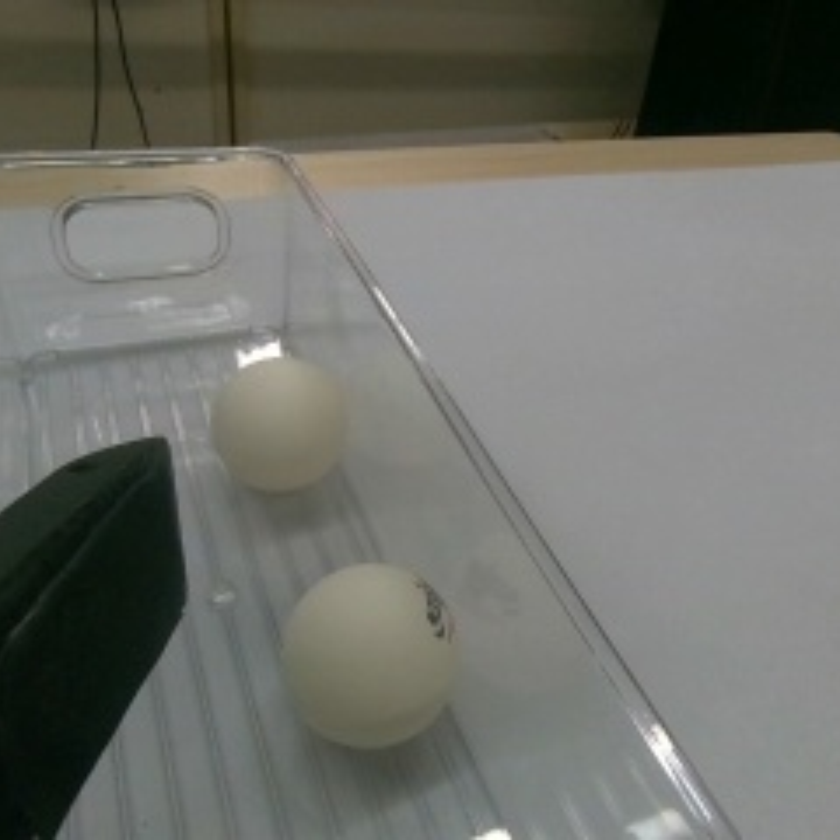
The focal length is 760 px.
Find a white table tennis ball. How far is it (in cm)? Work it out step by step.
Position in the image: (369, 635)
Edge pixels: (369, 565), (369, 747)
Apparent size = 747 − 565 = 182 px
Actual size ≈ 3.9 cm
Distance = focal length × actual size ÷ apparent size = 760 × 3.9 ÷ 182 = 16.3 cm
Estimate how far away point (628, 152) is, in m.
0.570
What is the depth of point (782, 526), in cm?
26.1
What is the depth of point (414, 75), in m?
1.520
